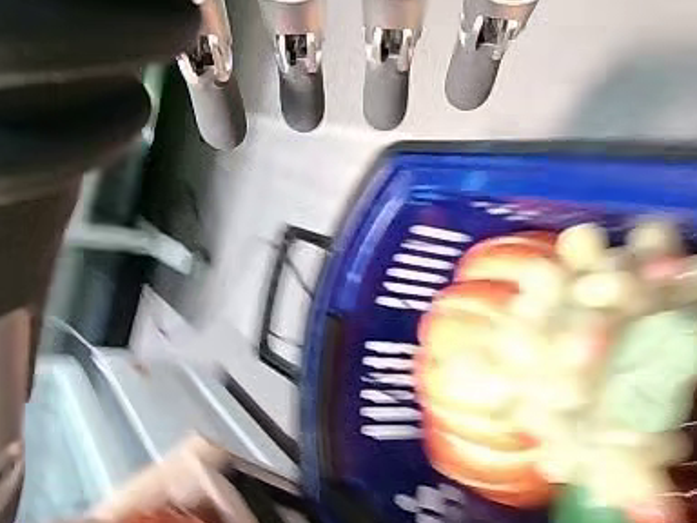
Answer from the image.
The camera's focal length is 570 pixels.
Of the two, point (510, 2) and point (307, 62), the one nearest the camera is point (510, 2).
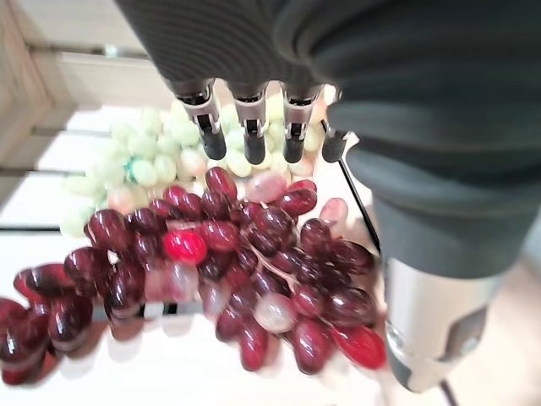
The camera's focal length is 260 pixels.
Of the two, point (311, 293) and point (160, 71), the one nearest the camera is point (160, 71).
